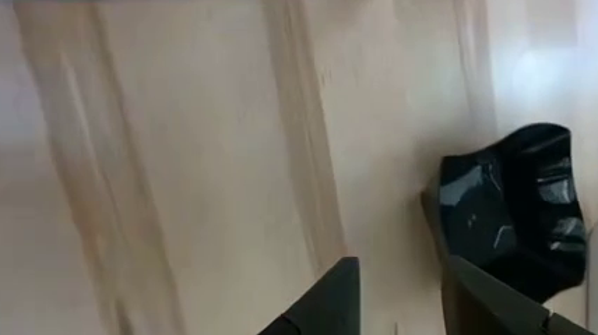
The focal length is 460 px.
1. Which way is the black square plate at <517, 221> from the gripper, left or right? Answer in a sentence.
Measured against the claw, the black square plate at <517, 221> lies right.
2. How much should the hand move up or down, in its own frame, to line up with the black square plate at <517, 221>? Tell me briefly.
Move 3.9 cm down.
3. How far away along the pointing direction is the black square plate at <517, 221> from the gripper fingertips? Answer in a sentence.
Moving straight along its axis, the tool tip reaches the level of the black square plate at <517, 221> after 13.1 cm.
